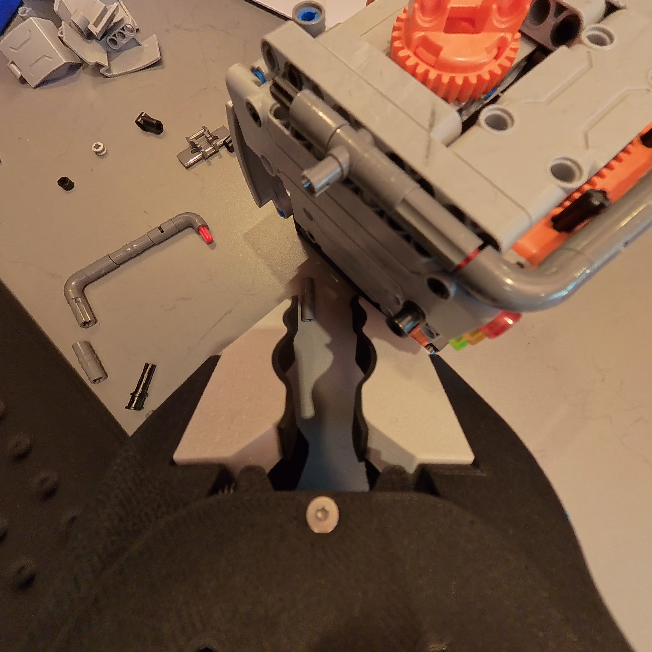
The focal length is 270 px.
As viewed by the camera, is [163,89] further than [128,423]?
Yes

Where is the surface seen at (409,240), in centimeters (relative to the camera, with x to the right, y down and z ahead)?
(1.9, -2.0, 6.3)

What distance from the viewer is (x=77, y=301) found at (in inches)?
6.00

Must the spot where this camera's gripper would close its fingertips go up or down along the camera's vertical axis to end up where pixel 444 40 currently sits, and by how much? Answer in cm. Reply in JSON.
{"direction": "up", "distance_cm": 4.6}

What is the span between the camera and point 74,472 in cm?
12.0

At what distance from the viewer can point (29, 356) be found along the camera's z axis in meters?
0.139

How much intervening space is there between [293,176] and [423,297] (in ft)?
0.178

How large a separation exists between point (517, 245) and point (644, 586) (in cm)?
17.7

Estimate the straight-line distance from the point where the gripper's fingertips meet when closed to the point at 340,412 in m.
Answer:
0.061

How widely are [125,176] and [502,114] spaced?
0.216 meters

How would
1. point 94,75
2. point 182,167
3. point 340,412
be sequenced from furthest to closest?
point 94,75 > point 182,167 > point 340,412

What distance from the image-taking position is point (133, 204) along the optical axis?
17.4 centimetres

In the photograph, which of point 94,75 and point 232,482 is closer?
point 232,482

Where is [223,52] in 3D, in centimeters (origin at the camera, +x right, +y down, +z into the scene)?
(-7.6, -20.4, 20.4)

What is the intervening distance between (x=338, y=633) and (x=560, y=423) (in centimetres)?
15.3

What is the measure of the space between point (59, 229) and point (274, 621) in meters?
0.230

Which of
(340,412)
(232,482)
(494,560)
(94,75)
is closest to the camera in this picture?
(494,560)

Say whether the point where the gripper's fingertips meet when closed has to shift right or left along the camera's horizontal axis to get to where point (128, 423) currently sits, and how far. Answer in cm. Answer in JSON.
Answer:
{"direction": "left", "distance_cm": 10.3}

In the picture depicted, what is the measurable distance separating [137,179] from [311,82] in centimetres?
17.3

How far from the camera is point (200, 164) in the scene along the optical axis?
0.181 meters

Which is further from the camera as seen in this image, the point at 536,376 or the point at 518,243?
the point at 536,376

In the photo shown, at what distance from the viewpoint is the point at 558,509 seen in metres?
0.054

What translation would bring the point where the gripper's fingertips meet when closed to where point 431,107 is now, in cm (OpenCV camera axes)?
(2.1, -3.0, -9.6)

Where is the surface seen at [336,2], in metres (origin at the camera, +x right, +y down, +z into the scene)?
(0.008, -0.248, 0.210)

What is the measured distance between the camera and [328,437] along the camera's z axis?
139 millimetres

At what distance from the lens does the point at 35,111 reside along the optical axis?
19.4 centimetres

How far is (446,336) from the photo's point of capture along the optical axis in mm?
76
